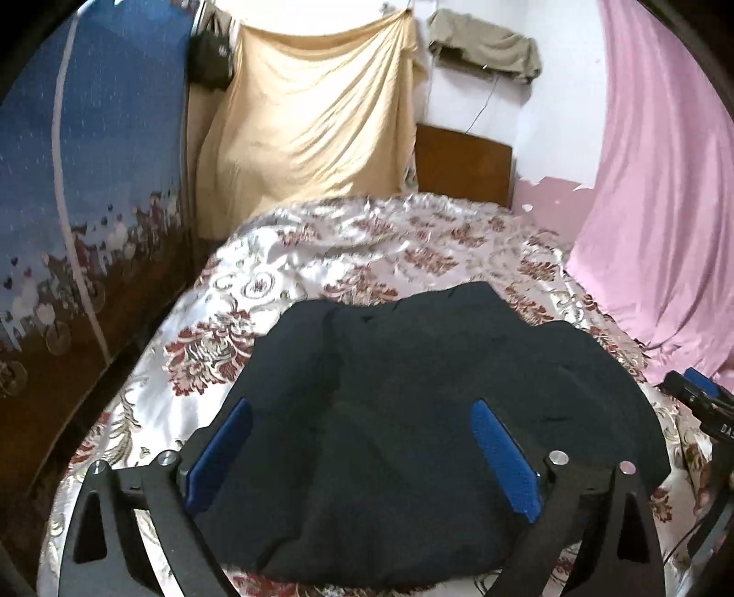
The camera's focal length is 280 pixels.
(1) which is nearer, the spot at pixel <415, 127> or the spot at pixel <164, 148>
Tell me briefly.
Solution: Closer: the spot at pixel <164, 148>
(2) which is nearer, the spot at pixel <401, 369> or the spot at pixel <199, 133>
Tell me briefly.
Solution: Closer: the spot at pixel <401, 369>
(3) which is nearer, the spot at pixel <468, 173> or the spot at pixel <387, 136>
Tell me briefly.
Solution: Closer: the spot at pixel <387, 136>
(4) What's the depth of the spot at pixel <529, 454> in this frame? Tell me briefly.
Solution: About 6.9 cm.
